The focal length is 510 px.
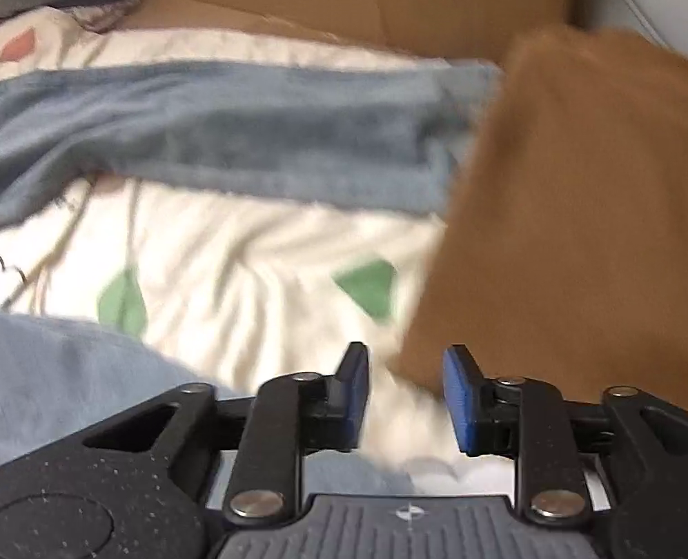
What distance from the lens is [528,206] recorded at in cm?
28.1

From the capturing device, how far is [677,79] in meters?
0.308

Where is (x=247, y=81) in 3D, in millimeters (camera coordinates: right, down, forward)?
(-111, -215, 530)

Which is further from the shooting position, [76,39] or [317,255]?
[76,39]

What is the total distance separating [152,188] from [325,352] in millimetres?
249

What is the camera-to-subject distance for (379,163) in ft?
1.433

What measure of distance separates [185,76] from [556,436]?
59.0 centimetres

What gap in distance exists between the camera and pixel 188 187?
1.510 feet

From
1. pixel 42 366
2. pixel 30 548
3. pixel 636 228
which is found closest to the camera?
pixel 30 548

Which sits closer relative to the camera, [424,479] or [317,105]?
[424,479]

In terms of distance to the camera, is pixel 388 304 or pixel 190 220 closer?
pixel 388 304

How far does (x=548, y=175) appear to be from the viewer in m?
0.283

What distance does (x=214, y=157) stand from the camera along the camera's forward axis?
45.6 centimetres

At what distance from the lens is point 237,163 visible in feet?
1.495

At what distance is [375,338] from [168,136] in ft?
0.898

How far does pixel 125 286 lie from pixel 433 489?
0.949ft

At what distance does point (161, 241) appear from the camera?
16.89 inches

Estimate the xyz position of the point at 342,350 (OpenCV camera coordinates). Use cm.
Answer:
(-0.1, 4.8, 35.0)

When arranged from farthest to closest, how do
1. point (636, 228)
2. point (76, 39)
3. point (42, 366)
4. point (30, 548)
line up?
point (76, 39), point (42, 366), point (636, 228), point (30, 548)

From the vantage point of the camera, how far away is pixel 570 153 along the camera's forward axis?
0.285 m

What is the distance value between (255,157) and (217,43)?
26.4cm

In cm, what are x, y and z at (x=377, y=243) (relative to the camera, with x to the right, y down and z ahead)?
(2.6, -2.8, 39.6)

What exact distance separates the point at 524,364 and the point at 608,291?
0.062 meters
